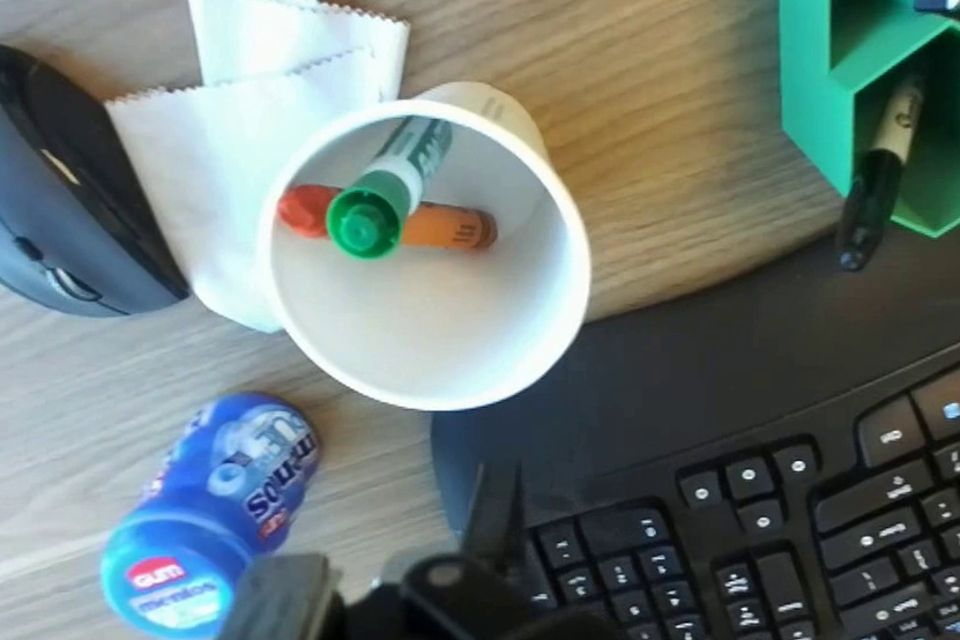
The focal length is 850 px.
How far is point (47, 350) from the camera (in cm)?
36.4
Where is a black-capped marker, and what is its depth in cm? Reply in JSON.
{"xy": [882, 173], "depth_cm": 23.5}
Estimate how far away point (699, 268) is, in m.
0.35
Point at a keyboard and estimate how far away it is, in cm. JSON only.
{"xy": [906, 437], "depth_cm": 33.9}
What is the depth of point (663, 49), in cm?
30.5
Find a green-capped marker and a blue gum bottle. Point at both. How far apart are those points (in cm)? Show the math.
Green-capped marker: at (403, 178), depth ≈ 22.5 cm
Blue gum bottle: at (214, 507), depth ≈ 30.6 cm
Difference in the image plane ≈ 13.2 cm
Depth difference = 30.6 − 22.5 = 8.1 cm
Total distance = √(difference in the image plane² + depth difference²) = √(13.2² + 8.1²) = 15.5 cm
